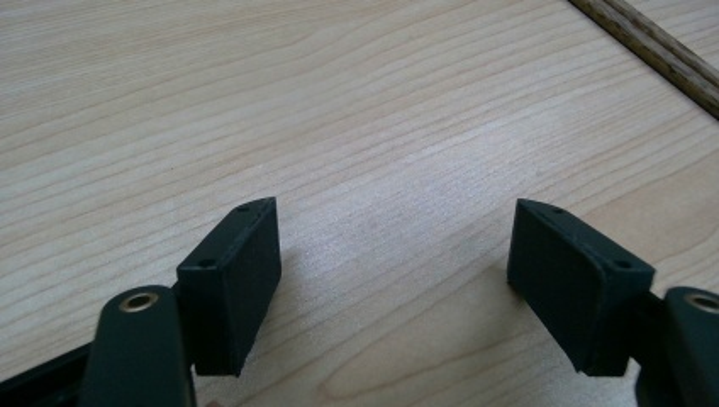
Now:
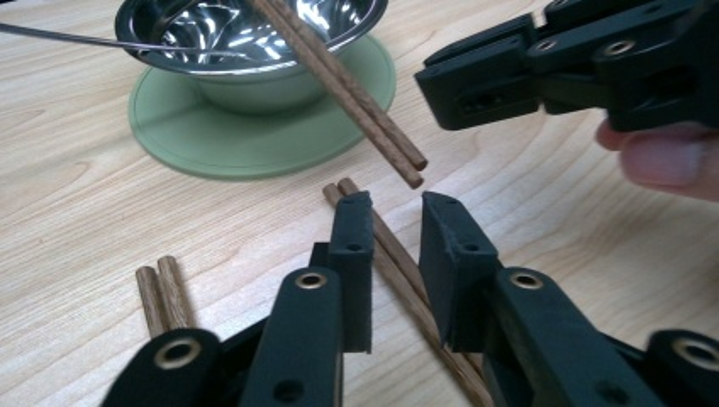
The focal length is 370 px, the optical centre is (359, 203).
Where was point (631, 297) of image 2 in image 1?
out of view
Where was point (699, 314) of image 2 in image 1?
out of view
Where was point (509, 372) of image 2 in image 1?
on the gripper
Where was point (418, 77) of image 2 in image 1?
moved
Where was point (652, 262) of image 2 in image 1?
out of view
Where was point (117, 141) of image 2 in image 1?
out of view
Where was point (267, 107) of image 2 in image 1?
out of view
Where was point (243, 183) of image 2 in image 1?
out of view
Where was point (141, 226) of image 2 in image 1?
out of view
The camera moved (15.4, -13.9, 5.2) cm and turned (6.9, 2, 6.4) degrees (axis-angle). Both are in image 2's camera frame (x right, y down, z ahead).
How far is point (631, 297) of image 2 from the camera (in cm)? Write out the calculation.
Match in image 1: out of view, so can't triangulate
Estimated depth ~ 14.2 cm
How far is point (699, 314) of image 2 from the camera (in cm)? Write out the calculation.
Match in image 1: out of view, so can't triangulate
Estimated depth ~ 13.8 cm
